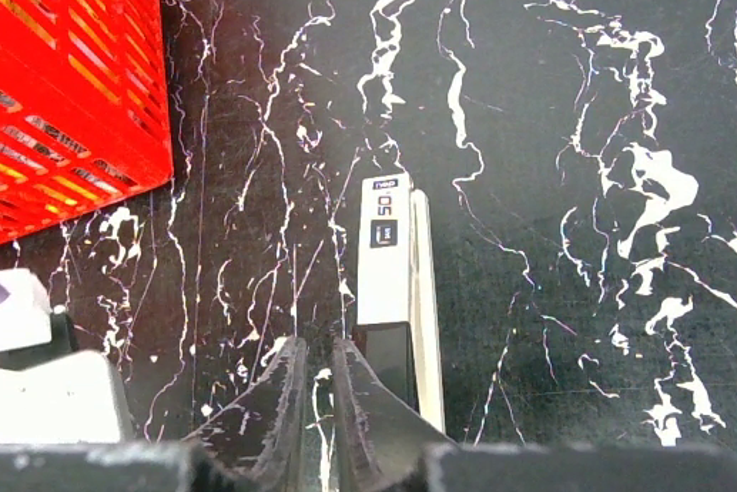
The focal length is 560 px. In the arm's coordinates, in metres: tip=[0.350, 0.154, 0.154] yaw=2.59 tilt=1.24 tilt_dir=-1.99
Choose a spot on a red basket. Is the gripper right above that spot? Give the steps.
Red basket: at (16, 89)
Where the gripper would land: (428, 413)
Error right in the picture ~ -0.142 m
Error up in the picture ~ 0.128 m
Picture right, in the arm's axes = (cos(yaw), sin(yaw)) = (cos(2.59), sin(2.59)) = (-0.852, 0.524)
Picture up, in the arm's axes = (-sin(yaw), cos(yaw)) = (-0.524, -0.852)
Move = error right * picture right + error up * picture up = -0.142 * (-0.852, 0.524) + 0.128 * (-0.524, -0.852) = (0.054, -0.183) m
New position = tip + move = (0.350, 0.154) + (0.054, -0.183) = (0.404, -0.029) m
Length of the move = sqrt(0.054**2 + (-0.183)**2) = 0.191 m
Lined up (within 0.02 m)? 0.191 >= 0.02, so no
